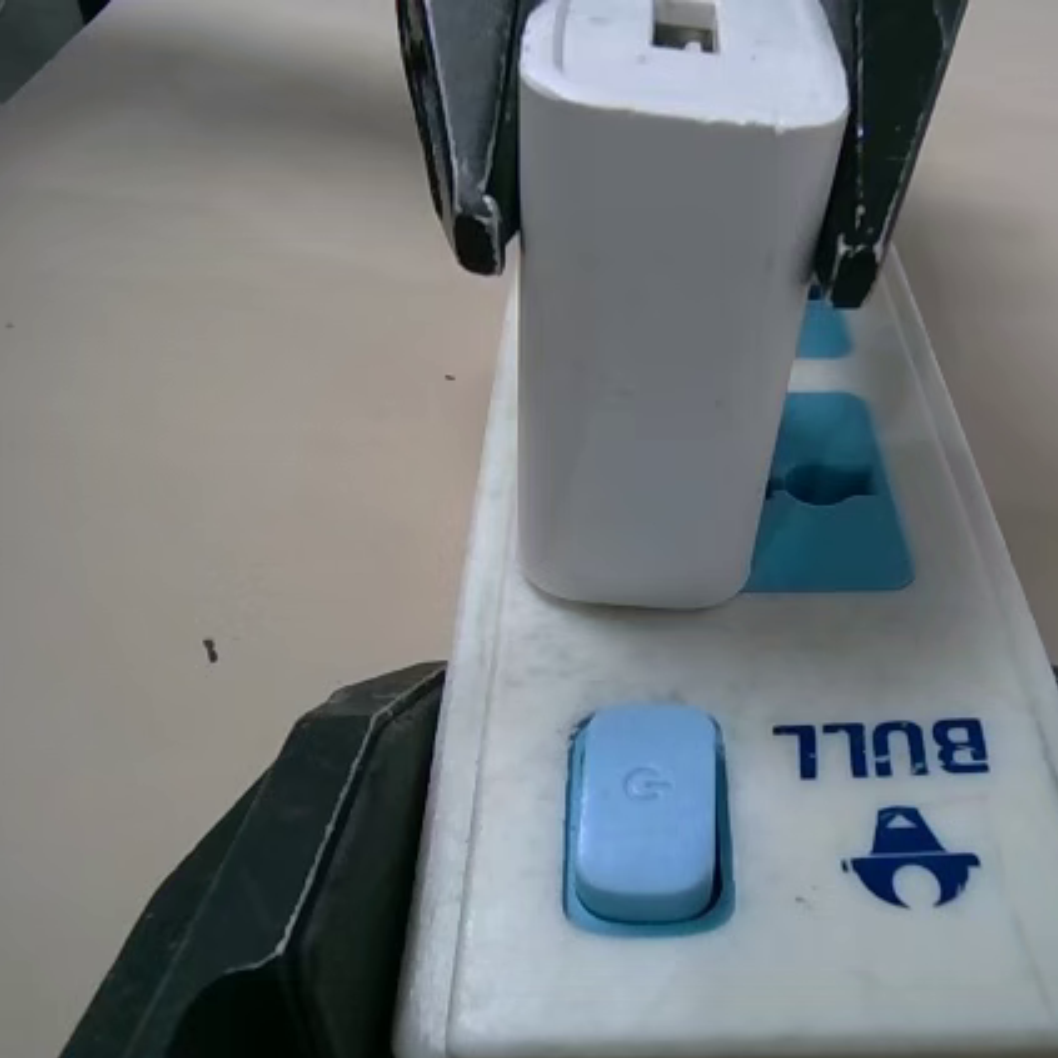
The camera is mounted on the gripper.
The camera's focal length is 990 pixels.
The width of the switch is 0.01 m.
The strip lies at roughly 0.08 m from the camera.
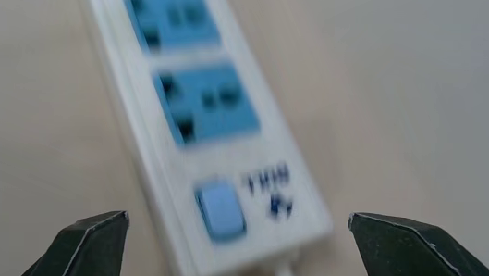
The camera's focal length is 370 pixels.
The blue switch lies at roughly 0.14 m from the camera.
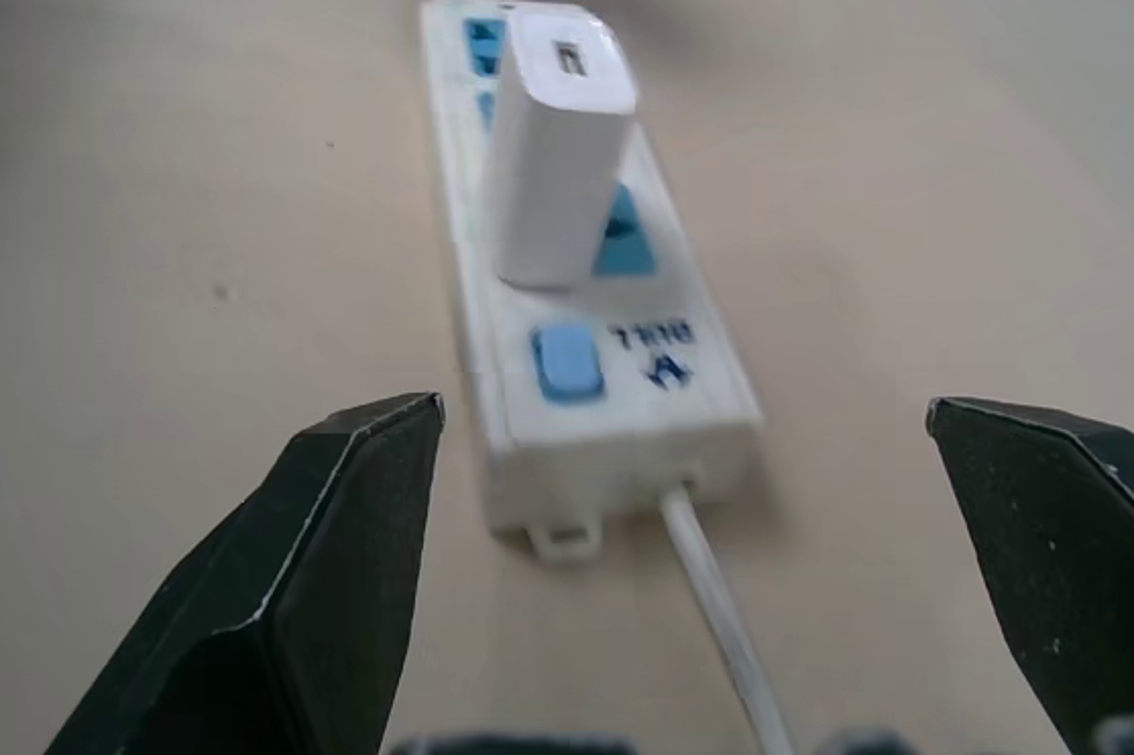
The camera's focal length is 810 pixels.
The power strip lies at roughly 0.17 m from the camera.
